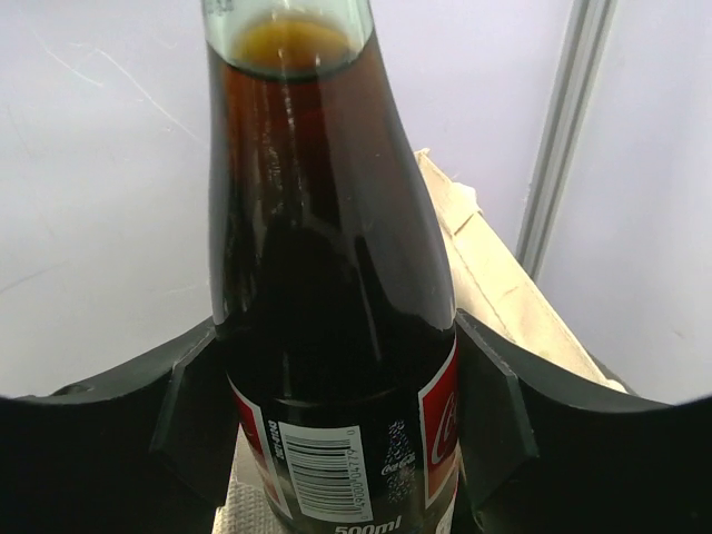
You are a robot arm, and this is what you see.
[request] Need depth of the spot at pixel <577, 243> from the camera. [cm]
[reply] 55.7 cm
[request] which is nearer, the spot at pixel <188, 168> or the spot at pixel <545, 330>
[reply] The spot at pixel <545, 330>
[request] What's the camera depth reading for the spot at pixel <665, 151> (cm)?
[reply] 42.7 cm
[request] Which is nearest the camera out of the spot at pixel <581, 56> and the spot at pixel <100, 172>?
[reply] The spot at pixel <100, 172>
[request] what depth is the spot at pixel <460, 197> at
[cm]
[reply] 30.8 cm
[request] How far apart, point to point, are the spot at pixel <577, 243> and the spot at pixel <100, 172> (cm)?
[reply] 53.7 cm
